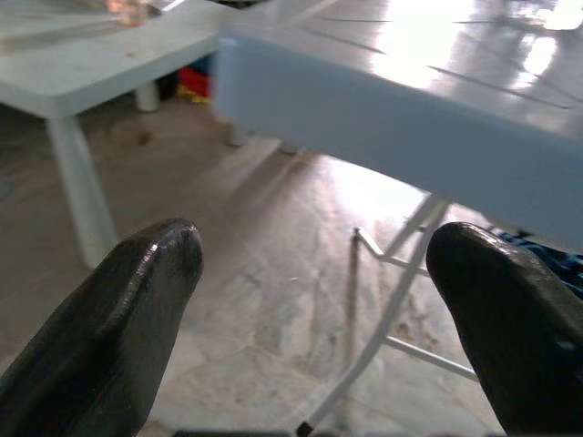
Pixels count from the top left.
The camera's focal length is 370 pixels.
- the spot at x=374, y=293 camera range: 101.8 cm.
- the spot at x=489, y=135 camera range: 14.0 cm.
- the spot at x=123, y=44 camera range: 85.0 cm.
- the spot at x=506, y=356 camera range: 7.1 cm.
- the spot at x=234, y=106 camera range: 17.0 cm.
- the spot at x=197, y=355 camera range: 83.1 cm.
